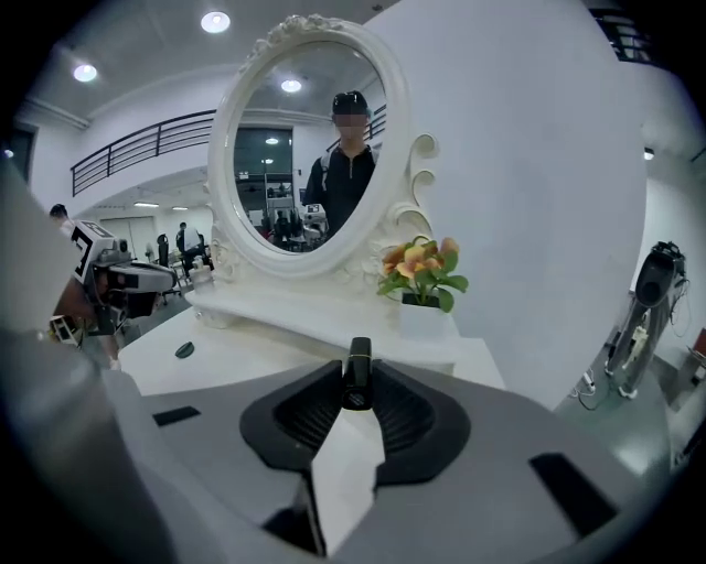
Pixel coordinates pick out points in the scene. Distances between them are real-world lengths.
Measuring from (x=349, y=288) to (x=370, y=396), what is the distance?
27.7 cm

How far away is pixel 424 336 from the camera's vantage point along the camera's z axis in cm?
23.3

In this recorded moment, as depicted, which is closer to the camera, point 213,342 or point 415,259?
point 415,259

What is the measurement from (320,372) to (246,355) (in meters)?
0.346

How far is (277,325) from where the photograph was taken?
0.990ft

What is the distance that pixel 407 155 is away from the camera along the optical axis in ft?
0.754

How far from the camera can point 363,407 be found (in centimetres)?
9.1

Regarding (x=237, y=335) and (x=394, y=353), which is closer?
(x=394, y=353)

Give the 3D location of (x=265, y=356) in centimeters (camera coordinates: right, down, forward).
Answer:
(-20.3, 16.8, 32.3)

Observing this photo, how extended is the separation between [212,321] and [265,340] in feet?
0.640

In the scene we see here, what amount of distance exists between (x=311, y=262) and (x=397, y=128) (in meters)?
0.302

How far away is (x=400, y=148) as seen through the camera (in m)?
0.228

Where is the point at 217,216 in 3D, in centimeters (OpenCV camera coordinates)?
(-40.1, -18.5, 38.1)

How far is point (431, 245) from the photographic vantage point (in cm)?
23.0

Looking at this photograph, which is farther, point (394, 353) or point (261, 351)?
point (261, 351)

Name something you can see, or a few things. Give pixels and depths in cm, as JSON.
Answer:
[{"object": "white vanity table", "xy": [255, 358], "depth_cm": 31.3}]

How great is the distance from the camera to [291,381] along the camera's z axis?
0.070 m

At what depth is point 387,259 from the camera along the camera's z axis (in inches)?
9.53
